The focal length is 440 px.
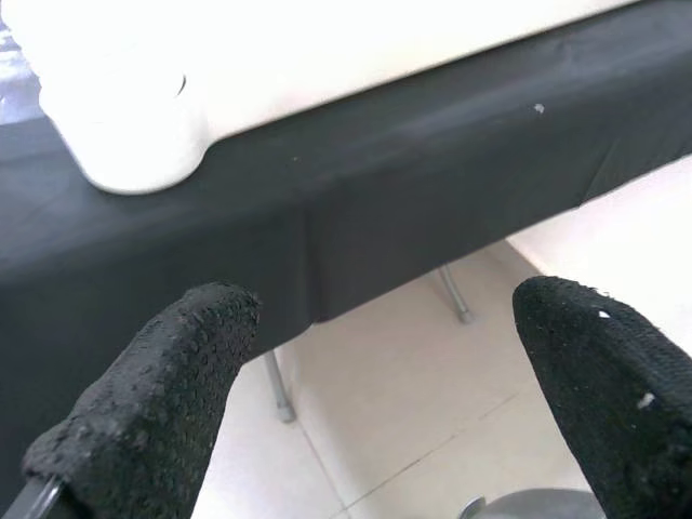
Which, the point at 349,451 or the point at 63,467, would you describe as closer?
the point at 63,467

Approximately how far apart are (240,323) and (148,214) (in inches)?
6.57

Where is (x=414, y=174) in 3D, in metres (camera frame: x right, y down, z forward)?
(0.042, -0.053, 0.275)

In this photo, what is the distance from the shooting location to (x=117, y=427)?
5.5cm

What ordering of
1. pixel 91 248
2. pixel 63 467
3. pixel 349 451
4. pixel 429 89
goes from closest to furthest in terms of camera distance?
1. pixel 63 467
2. pixel 91 248
3. pixel 429 89
4. pixel 349 451

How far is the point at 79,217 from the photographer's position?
226 millimetres

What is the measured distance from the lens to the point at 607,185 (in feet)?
1.331

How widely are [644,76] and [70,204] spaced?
0.395 m

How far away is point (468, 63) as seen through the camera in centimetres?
32.2

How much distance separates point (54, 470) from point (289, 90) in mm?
249

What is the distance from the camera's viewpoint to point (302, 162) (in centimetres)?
25.6

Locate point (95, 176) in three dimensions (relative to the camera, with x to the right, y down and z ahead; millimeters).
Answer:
(-131, -43, 228)

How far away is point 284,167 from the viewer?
0.833 feet

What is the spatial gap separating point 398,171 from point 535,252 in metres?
0.848

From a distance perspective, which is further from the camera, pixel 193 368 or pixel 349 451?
pixel 349 451

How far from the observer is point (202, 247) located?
0.789 ft

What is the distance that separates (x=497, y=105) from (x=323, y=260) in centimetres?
15.5

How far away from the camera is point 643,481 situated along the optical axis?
62mm

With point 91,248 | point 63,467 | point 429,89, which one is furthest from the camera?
point 429,89

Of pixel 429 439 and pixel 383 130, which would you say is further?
pixel 429 439

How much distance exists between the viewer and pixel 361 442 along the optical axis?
2.822ft

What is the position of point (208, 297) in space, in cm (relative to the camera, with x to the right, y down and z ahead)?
(-2.6, 0.7, 8.3)
